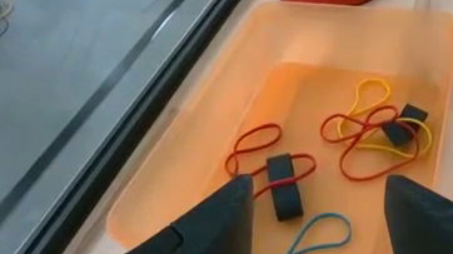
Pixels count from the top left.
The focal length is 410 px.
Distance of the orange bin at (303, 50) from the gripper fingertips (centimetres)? 32
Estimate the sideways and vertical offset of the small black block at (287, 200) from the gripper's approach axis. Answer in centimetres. 1 to the left; 10 down
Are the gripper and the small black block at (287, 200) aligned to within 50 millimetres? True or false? false
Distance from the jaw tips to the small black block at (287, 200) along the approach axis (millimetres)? 157
